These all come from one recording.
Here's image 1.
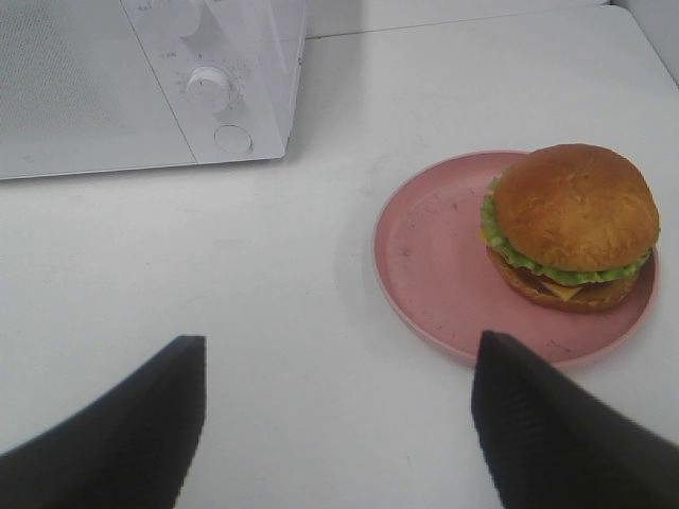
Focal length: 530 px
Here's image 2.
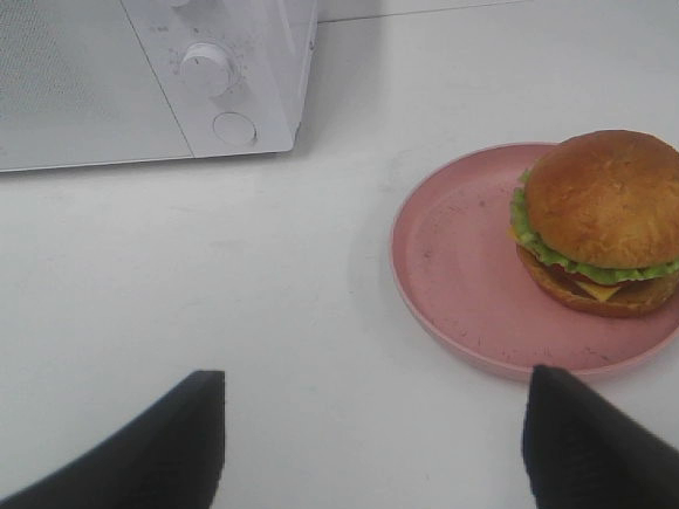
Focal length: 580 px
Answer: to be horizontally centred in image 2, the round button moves right.
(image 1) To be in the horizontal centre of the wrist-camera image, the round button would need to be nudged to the right.
